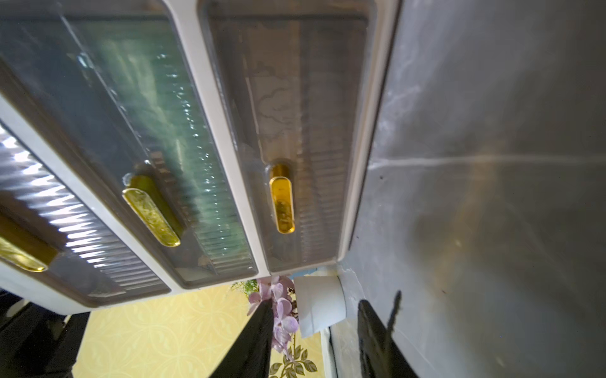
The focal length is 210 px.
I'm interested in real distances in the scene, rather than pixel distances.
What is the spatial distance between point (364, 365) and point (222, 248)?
0.127 metres

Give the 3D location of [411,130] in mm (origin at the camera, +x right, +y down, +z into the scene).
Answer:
(46, -25, 97)

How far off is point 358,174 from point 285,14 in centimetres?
9.2

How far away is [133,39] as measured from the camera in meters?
0.078

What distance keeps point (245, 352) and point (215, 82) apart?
0.309ft

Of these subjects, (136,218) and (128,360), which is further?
(128,360)

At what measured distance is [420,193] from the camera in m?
0.097

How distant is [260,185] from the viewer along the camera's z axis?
13.3cm

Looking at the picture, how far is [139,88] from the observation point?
89 millimetres

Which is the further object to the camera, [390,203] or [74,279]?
[74,279]

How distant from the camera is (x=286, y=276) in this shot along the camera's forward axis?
281 mm

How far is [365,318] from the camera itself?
7.9 centimetres

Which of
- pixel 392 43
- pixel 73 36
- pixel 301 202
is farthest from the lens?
pixel 301 202

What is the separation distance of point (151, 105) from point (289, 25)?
6.7 centimetres

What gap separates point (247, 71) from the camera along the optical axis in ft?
0.295

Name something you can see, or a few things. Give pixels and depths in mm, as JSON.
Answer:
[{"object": "bottom drawer", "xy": [311, 131], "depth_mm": 116}]

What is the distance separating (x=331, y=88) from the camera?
0.101 meters

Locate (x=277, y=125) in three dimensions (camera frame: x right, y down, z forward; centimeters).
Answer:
(-1.6, -3.1, 10.9)
